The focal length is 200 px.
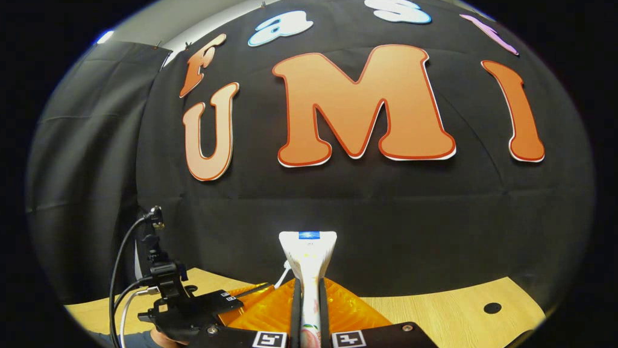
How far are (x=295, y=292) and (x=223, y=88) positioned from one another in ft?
2.12

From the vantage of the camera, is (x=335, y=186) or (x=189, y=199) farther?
(x=189, y=199)

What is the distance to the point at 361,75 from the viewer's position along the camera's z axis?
0.37 m

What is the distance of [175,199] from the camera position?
2.027ft

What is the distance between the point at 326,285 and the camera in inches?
4.44

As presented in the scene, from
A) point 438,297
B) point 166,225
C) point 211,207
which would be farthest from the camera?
point 166,225

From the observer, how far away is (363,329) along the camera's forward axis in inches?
2.17

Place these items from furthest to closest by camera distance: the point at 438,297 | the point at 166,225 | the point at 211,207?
the point at 166,225 > the point at 211,207 > the point at 438,297

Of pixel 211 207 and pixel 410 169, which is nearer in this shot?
pixel 410 169

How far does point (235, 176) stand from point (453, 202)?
53.3cm

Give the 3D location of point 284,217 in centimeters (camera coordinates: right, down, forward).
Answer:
(-5.9, 11.7, 44.9)

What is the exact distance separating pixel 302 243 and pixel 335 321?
0.09 m

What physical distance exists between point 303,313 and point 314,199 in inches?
13.39

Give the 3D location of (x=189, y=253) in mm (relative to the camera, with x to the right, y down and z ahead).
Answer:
(-470, 335, 587)

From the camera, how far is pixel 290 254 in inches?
5.58

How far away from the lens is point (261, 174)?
46.6 cm

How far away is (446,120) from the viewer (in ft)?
1.01

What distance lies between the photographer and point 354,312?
0.252 feet

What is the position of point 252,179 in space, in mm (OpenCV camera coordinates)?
(-142, 14, 476)

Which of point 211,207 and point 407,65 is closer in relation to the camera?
point 407,65

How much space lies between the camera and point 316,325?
0.07 m

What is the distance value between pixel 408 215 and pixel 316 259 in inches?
11.57

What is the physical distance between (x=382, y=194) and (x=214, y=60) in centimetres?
80.5
